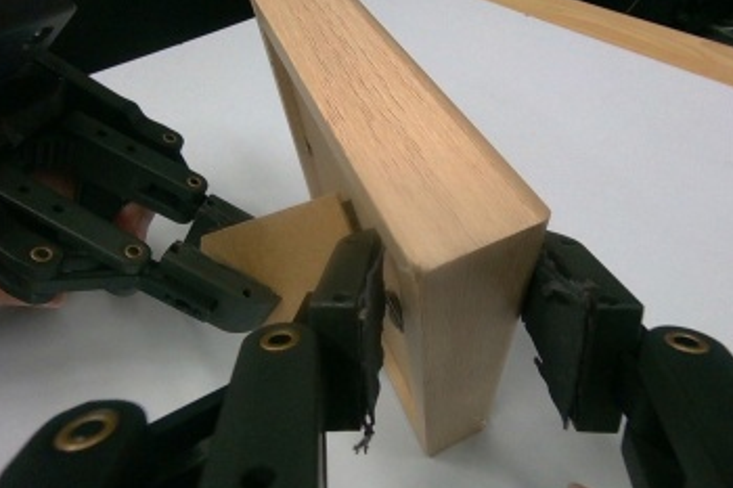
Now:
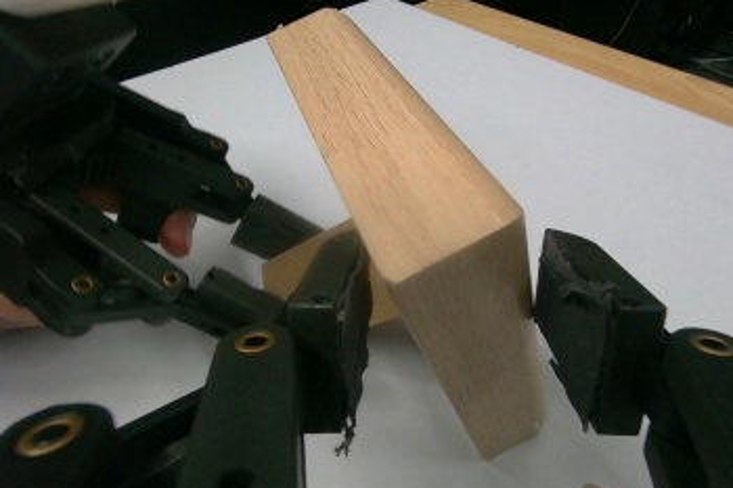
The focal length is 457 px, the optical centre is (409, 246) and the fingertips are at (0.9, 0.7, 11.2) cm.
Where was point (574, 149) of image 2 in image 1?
[580, 118]
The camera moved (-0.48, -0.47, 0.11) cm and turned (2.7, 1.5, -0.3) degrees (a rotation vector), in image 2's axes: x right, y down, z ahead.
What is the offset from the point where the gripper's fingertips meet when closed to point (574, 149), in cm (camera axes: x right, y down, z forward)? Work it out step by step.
Same point in image 1: (580, 118)
Lens distortion: small
Corrected for the turn = (580, 118) rotated by (-2.7, -1.5, 0.3) degrees = (565, 143)
Disparity in x = 565 − 574 = -9 px, too small to triangulate
Estimated depth ≈ 29.8 cm
Right of the camera = (x − centre x) × depth ÷ focal length = (574 − 409) × 29.8 ÷ 457 = 10.8 cm
Down from the camera = (y − centre y) × depth ÷ focal length = (149 − 246) × 29.8 ÷ 457 = -6.3 cm
From the fingertips = (right, down, depth) − fingertips = (10.8, -6.3, 29.8) − (0.9, 0.7, 11.2) = (9.9, -7.0, 18.6) cm
Between the fingers? no
